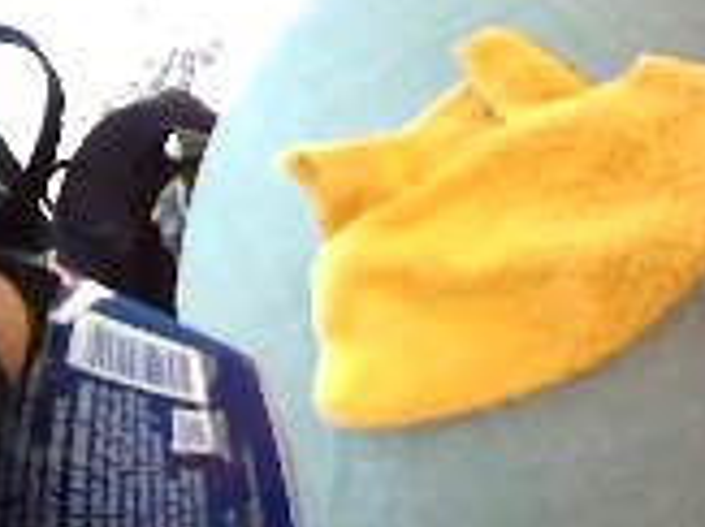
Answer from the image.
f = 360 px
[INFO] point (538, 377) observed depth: 6 in
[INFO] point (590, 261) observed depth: 5 in
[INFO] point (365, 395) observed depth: 8 in
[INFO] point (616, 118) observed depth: 5 in
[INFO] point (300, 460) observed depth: 9 in
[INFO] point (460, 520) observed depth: 6 in
